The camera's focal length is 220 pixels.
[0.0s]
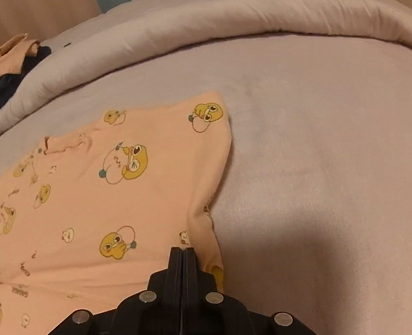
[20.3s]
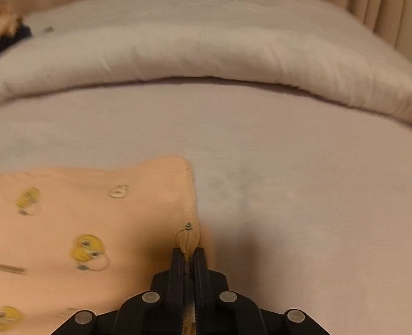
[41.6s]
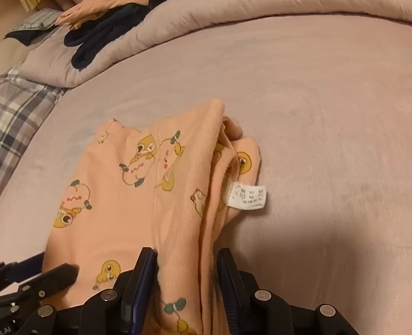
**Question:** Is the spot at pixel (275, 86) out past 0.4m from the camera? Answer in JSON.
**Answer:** {"estimate": false}

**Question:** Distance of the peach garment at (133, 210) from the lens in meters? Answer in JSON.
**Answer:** {"estimate_m": 0.146}

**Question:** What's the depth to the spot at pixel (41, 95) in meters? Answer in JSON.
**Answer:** {"estimate_m": 0.563}

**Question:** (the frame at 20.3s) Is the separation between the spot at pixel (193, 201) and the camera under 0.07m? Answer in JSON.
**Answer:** {"estimate": false}

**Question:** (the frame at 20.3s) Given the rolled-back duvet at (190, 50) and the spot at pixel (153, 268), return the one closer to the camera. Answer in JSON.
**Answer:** {"estimate": "spot at pixel (153, 268)"}

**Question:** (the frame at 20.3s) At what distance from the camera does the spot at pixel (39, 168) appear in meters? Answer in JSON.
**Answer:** {"estimate_m": 0.154}

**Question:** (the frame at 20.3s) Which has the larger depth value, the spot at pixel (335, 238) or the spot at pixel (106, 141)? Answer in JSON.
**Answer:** {"estimate": "spot at pixel (106, 141)"}

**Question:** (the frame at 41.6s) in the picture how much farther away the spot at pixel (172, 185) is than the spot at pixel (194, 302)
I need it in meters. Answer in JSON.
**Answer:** {"estimate_m": 0.043}

